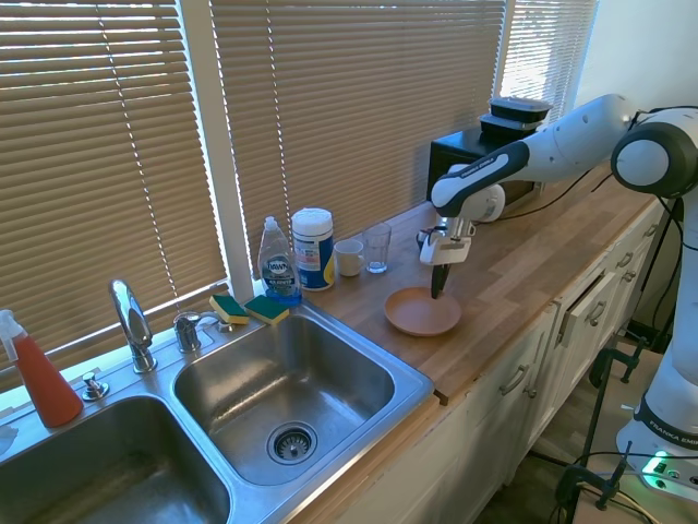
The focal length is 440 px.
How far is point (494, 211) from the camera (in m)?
1.002
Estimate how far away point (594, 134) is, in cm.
73.4
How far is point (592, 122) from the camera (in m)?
0.732
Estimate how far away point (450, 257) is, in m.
1.137
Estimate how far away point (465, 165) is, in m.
1.061
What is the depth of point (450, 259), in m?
1.140
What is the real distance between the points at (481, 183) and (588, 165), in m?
0.192
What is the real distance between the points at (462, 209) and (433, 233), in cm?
11.9
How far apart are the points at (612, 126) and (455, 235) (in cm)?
43.9
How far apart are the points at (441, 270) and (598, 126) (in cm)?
50.5
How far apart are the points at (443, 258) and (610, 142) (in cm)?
46.5
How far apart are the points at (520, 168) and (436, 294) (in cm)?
42.5
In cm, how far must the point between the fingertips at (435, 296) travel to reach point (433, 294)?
1.5
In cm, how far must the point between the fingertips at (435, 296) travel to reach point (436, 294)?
2.0
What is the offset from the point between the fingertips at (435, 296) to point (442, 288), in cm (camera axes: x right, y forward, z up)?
1.6, -0.7, 2.1
